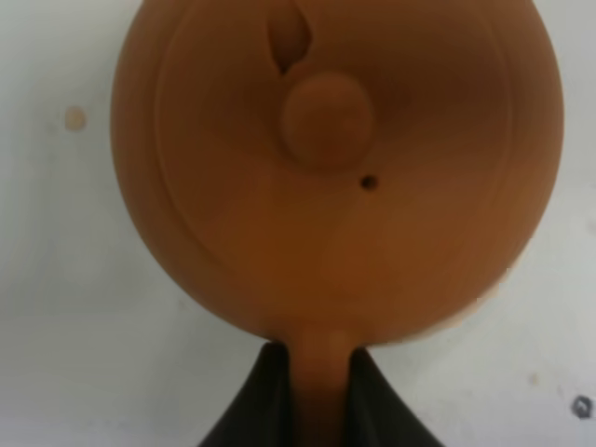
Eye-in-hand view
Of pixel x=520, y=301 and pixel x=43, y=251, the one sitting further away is pixel x=43, y=251.
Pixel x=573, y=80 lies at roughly 17.6 cm from the camera.
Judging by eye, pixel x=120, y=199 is 21.8 cm from the camera.
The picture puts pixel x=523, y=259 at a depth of 18.4 cm.
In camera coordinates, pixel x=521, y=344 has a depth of 18.7 cm.
